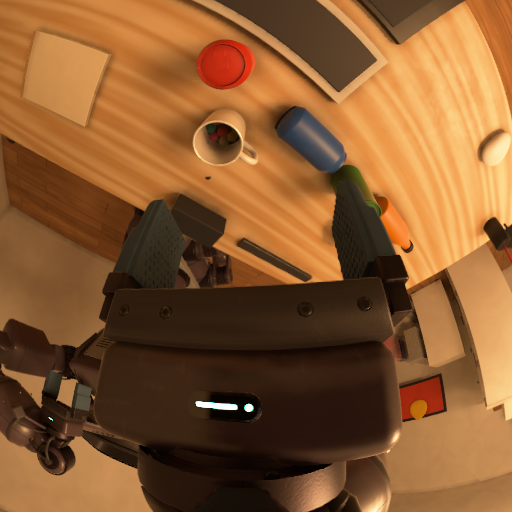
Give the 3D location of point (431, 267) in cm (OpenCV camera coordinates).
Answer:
(61.5, 4.0, 63.7)

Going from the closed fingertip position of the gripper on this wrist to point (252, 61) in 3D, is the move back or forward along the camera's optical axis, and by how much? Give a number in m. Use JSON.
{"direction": "forward", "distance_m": 0.071}

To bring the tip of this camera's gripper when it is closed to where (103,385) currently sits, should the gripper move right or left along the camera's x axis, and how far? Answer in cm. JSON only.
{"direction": "left", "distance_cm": 4.6}

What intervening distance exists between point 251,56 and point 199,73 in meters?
0.065

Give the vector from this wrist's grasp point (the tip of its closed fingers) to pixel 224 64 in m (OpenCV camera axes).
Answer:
(-0.032, -0.185, 0.058)

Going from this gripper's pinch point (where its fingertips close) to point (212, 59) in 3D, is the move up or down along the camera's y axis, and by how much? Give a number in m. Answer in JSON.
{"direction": "up", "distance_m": 0.191}

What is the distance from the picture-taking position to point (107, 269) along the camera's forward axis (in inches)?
74.28

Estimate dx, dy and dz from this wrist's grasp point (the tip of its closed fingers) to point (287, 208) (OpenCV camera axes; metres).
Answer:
(0.072, -0.080, 0.366)

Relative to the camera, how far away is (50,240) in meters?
1.566

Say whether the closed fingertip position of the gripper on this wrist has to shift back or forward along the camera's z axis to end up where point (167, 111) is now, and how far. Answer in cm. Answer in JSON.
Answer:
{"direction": "forward", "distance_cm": 19.8}

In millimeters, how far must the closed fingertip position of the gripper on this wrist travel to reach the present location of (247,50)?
212

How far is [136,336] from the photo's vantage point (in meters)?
0.063

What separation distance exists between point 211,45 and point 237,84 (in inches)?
2.30

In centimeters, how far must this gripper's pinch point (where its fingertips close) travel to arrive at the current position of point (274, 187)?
34.7

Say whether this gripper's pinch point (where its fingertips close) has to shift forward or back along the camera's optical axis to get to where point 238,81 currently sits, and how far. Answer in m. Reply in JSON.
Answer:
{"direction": "forward", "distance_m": 0.078}

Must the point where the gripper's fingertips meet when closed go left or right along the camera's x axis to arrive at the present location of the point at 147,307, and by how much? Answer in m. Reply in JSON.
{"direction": "left", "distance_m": 0.034}

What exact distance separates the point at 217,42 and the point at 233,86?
0.195 ft

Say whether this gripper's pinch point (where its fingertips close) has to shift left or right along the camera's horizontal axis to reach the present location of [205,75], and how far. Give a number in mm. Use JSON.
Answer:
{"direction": "left", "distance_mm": 54}

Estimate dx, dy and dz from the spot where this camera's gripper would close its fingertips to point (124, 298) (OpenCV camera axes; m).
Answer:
(-0.045, 0.040, -0.056)

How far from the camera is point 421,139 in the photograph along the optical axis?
0.326m
